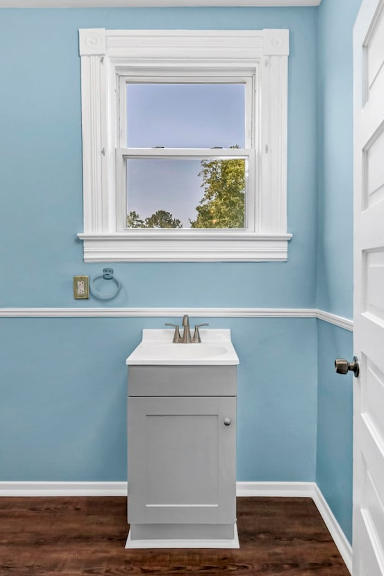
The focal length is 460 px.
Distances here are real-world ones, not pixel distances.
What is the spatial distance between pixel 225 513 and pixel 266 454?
0.54m

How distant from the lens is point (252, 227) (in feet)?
7.98

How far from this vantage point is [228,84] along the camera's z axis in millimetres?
2441

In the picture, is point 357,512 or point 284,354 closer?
point 357,512

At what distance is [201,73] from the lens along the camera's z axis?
94.5 inches

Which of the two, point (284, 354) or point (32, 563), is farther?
point (284, 354)

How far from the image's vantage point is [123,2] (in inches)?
89.4

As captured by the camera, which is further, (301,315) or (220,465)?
(301,315)

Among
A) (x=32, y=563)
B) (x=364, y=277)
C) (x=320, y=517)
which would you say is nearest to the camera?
(x=364, y=277)

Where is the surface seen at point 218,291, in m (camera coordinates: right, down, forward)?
(0.14, 0.02, 2.39)

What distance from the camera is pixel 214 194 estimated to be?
2.45 m

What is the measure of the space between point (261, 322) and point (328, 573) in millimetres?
1114

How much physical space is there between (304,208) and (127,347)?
3.83 ft

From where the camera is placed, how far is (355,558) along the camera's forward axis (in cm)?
126

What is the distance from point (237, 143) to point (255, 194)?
0.29 meters

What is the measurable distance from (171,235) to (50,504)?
149 centimetres

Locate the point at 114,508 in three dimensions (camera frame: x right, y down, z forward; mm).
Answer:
(-380, 1090, 2284)

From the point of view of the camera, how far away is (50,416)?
2419mm

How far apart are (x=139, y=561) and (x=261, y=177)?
1833 mm

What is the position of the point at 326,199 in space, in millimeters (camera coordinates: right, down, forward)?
(646, -426, 2193)

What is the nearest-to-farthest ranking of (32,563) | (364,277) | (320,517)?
(364,277)
(32,563)
(320,517)

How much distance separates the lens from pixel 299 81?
233 cm

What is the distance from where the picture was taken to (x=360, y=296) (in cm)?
122
